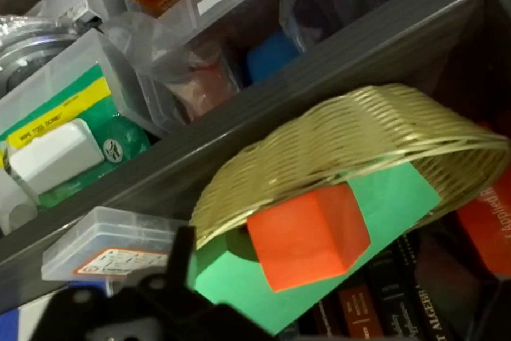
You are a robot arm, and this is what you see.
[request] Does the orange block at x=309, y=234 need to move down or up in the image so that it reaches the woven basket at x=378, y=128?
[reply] up
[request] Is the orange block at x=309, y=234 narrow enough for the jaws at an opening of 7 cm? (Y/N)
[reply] Y.
